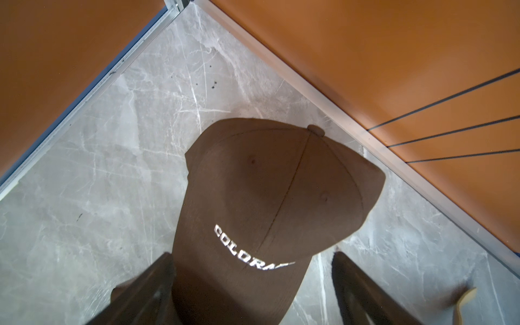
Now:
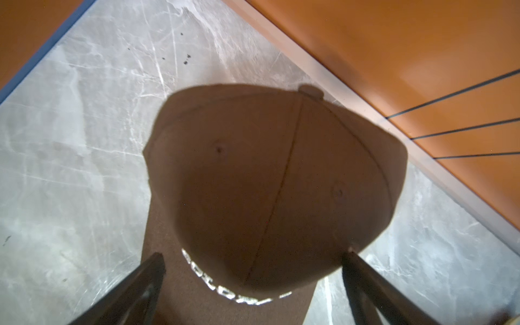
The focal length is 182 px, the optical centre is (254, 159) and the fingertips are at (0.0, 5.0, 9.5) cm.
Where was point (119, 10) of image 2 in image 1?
[165, 49]
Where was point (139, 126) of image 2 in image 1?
[178, 133]
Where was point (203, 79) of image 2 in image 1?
[226, 99]
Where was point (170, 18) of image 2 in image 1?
[202, 55]
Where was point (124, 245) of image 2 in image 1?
[165, 223]
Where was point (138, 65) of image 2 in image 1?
[178, 89]
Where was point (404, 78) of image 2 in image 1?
[376, 102]
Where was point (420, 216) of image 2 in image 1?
[393, 207]
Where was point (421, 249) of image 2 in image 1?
[394, 233]
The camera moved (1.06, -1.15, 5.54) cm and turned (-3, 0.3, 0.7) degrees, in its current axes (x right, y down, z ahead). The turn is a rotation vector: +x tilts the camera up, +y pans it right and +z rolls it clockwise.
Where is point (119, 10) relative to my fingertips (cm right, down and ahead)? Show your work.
Same point in image 1: (165, 49)
Lens distortion: small
Corrected for the turn = (165, 49) rotated by (3, -0.3, -0.7) degrees = (159, 36)
Shift in x = 159 - 119 = 40 px
Pixels from centre = 159 - 254 = -95 px
Depth = (focal length * move right - pixels from centre * move ahead) / shift = (182 * 1.06 - (-95) * 5.54) / 40 = (192.92 - (-526.3)) / 40 = 719.22 / 40 = 18.0 cm
Right of the camera: about -13.4 cm
Down from the camera: about -13.8 cm
From the fingertips = (right, down, depth) - fingertips = (-13.4, -13.8, 18.0) - (0.0, 5.0, 9.5) = (-13.4, -18.8, 8.5) cm
Is that point where the fingertips would close? no
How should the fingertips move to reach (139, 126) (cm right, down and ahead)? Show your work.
Same point in image 1: (178, 133)
Lens distortion: small
Corrected for the turn = (178, 133) rotated by (3, -0.3, -0.7) degrees = (176, 124)
Shift in x = 176 - 139 = 37 px
Pixels from centre = 176 - 254 = -78 px
Depth = (focal length * move right - pixels from centre * move ahead) / shift = (182 * 1.06 - (-78) * 5.54) / 37 = (192.92 - (-432.12)) / 37 = 625.04 / 37 = 16.9 cm
Right of the camera: about -10.7 cm
Down from the camera: about -2.9 cm
From the fingertips = (right, down, depth) - fingertips = (-10.7, -2.9, 16.9) - (0.0, 5.0, 9.5) = (-10.7, -7.9, 7.4) cm
Is that point where the fingertips would close? no
